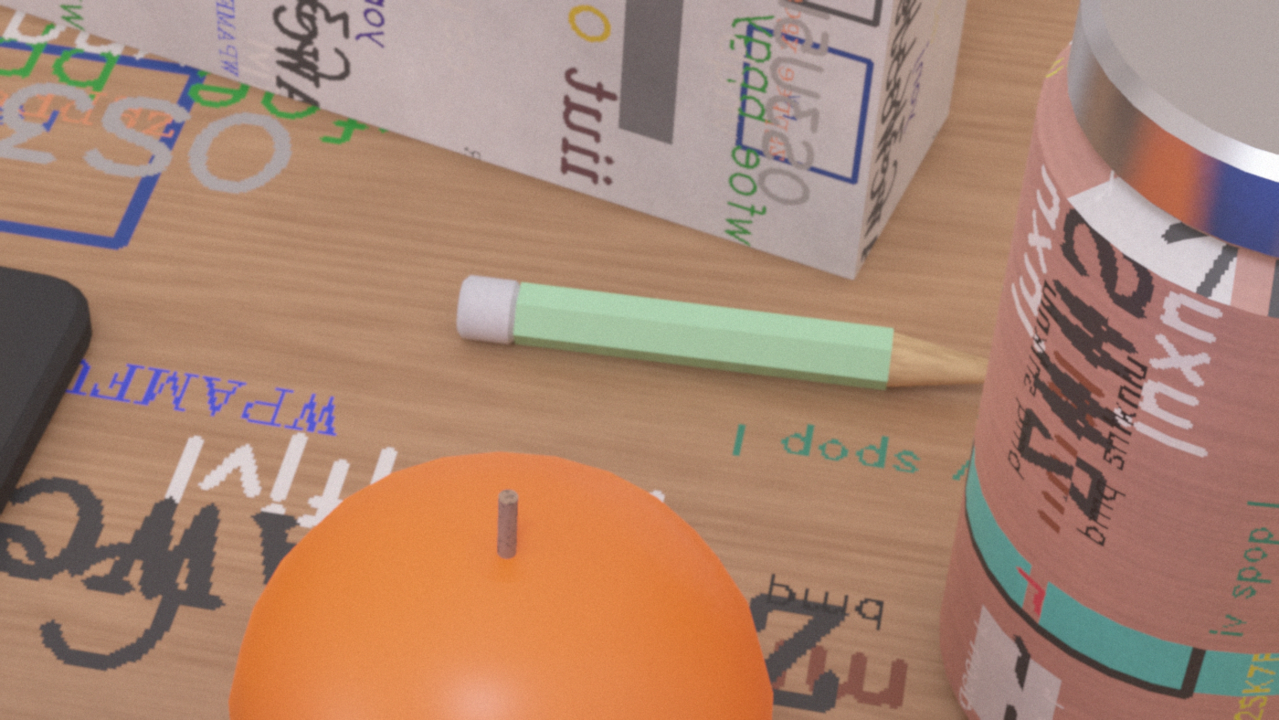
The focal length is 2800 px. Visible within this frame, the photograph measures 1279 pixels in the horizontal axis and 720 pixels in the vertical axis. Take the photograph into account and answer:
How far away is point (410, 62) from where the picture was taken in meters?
0.502

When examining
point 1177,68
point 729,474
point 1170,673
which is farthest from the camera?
point 729,474

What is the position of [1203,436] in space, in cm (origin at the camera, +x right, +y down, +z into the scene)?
(7.1, 1.0, 35.0)

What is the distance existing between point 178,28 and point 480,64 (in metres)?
0.064

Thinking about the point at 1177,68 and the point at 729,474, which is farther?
the point at 729,474

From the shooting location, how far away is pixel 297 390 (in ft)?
1.531

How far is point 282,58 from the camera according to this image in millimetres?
515

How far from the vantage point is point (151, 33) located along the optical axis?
0.525m

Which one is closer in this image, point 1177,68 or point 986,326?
point 1177,68

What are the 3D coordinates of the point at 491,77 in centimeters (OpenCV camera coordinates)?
(-2.6, -5.0, 49.7)

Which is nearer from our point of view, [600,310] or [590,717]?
[590,717]

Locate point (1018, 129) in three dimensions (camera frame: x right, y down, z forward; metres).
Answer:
(0.071, -0.043, 0.527)

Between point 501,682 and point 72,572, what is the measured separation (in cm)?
11.7

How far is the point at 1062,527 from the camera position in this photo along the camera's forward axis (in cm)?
37.5

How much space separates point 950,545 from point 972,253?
0.235 feet

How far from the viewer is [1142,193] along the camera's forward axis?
33.8 centimetres

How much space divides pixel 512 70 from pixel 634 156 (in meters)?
0.026

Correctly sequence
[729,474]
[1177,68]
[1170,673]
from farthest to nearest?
[729,474]
[1170,673]
[1177,68]

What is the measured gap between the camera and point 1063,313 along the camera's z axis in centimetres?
35.6

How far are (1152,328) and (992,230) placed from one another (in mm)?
163

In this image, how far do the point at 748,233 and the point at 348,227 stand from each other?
71mm

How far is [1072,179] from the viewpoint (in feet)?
1.143

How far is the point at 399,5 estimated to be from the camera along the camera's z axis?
0.494 meters
